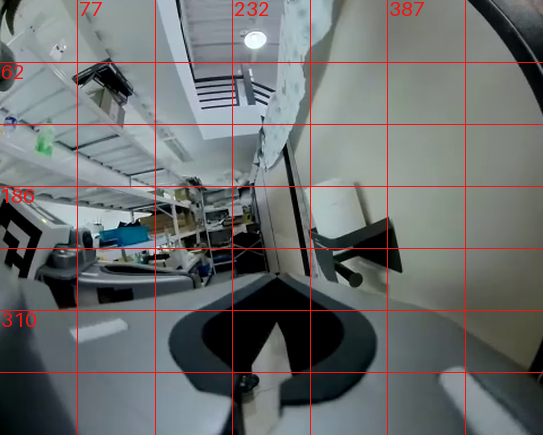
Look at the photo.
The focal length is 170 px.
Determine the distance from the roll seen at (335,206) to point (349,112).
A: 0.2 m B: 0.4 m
A
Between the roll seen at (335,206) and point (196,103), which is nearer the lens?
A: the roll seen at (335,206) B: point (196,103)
A
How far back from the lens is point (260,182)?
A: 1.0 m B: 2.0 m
B
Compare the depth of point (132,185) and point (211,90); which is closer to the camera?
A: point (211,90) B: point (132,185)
B
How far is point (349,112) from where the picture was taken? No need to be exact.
0.3 m
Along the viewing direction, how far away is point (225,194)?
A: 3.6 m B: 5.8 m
A
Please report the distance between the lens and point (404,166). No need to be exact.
0.2 m
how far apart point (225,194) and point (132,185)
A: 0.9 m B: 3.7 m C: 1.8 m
C
